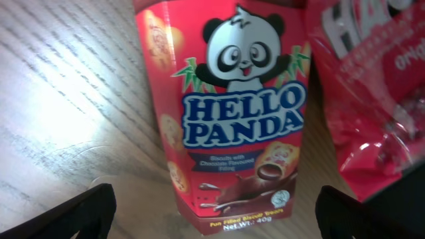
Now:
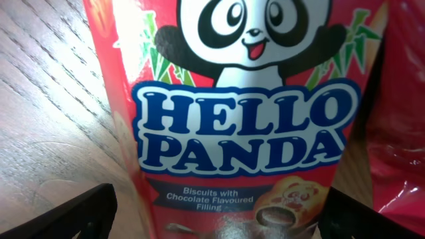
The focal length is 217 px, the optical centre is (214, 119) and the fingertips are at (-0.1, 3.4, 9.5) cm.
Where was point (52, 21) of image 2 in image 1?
[109, 61]
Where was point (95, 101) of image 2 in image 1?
[136, 112]
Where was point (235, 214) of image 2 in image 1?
[243, 172]
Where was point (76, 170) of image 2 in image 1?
[120, 166]
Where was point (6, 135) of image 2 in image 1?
[70, 144]
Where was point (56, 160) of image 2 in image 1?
[105, 160]
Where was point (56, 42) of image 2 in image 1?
[110, 74]
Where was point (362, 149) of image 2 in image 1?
[327, 127]
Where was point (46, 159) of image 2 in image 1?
[98, 160]
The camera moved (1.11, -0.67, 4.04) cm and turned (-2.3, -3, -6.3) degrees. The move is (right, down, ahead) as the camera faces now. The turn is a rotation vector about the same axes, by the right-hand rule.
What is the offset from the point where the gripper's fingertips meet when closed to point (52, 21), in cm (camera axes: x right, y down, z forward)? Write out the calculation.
In image 1: (109, 61)
Lens distortion: small
Without the rotation = (109, 61) rotated by (2.3, 3, 6.3) degrees = (129, 43)
Disparity in x = 129 - 52 = 77 px
Pixels from centre = 129 - 214 = -85 px
Depth = (focal length * move right - pixels from centre * move ahead) / disparity = (217 * 1.11 - (-85) * 4.04) / 77 = (240.87 - (-343.4)) / 77 = 584.27 / 77 = 7.6 cm
Right of the camera ≈ -5.8 cm
Down from the camera ≈ -3.5 cm
Offset = (right, down, depth) - fingertips = (-5.8, -3.5, 7.6) - (-0.1, 3.4, 9.5) = (-5.7, -6.9, -1.9) cm
Would closing now pinch that exact spot? no
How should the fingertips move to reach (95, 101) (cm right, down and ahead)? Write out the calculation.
In image 1: (136, 112)
Lens distortion: small
Without the rotation = (136, 112) rotated by (2.3, 3, 6.3) degrees = (150, 96)
Disparity in x = 150 - 95 = 55 px
Pixels from centre = 150 - 214 = -64 px
Depth = (focal length * move right - pixels from centre * move ahead) / disparity = (217 * 1.11 - (-64) * 4.04) / 55 = (240.87 - (-258.56)) / 55 = 499.43 / 55 = 9.1 cm
Right of the camera = (x - centre x) * depth / focal length = (95 - 214) * 9.1 / 217 = -5.0 cm
Down from the camera = (y - centre y) * depth / focal length = (101 - 119) * 9.1 / 217 = -0.8 cm
Offset = (right, down, depth) - fingertips = (-5.0, -0.8, 9.1) - (-0.1, 3.4, 9.5) = (-4.9, -4.2, -0.4) cm
Would closing now pinch that exact spot? no
